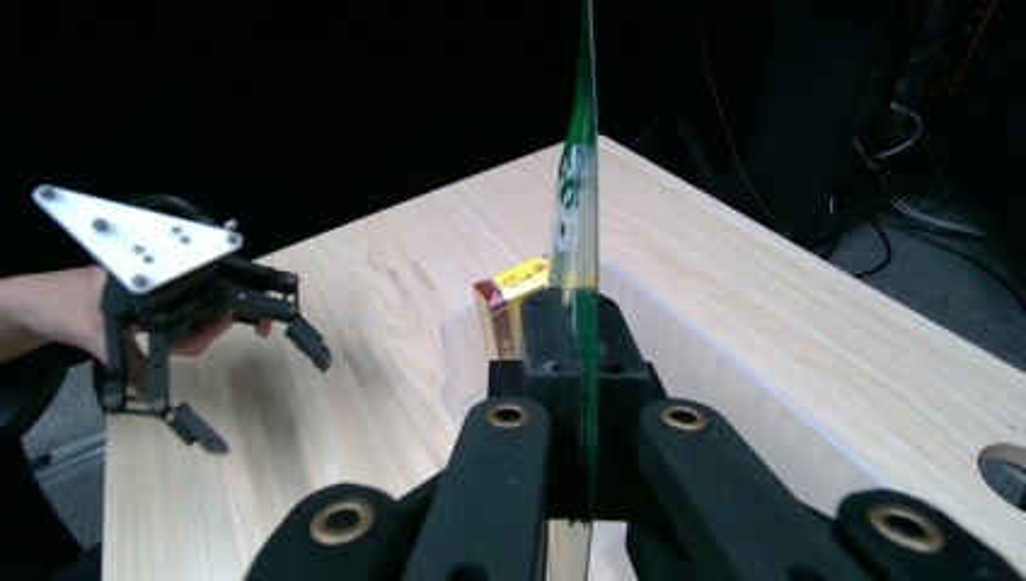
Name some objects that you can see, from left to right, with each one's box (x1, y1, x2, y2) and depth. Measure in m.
- translucent plastic bin: [440, 264, 886, 579]; 0.334 m
- yellow brown box: [474, 257, 549, 361]; 0.304 m

